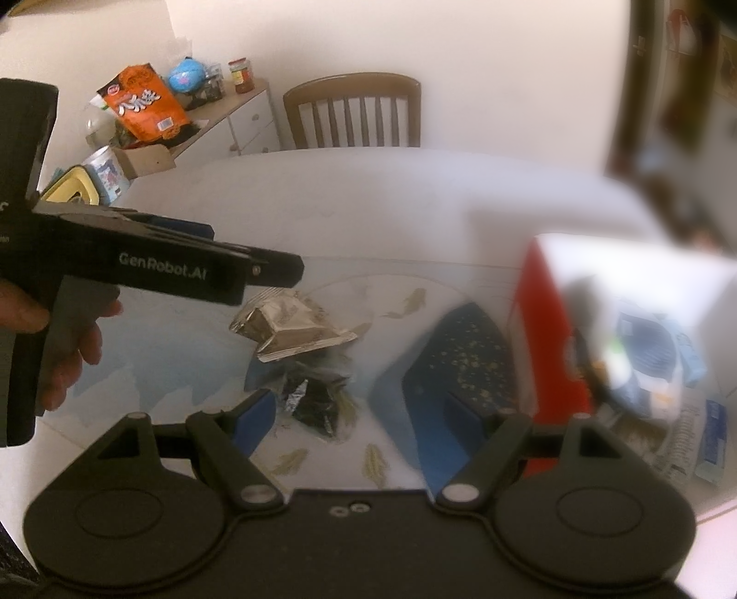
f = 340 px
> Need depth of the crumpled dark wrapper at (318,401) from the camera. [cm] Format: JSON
{"value_cm": 26.4}
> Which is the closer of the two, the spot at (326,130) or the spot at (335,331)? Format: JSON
{"value": "spot at (335,331)"}
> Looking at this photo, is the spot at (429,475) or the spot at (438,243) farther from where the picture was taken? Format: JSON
{"value": "spot at (438,243)"}
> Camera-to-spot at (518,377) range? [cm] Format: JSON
{"value_cm": 25.3}
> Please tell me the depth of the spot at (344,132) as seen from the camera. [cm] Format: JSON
{"value_cm": 106.0}
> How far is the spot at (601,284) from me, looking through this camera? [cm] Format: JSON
{"value_cm": 22.1}
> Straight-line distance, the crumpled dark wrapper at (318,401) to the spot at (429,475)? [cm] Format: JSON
{"value_cm": 10.3}
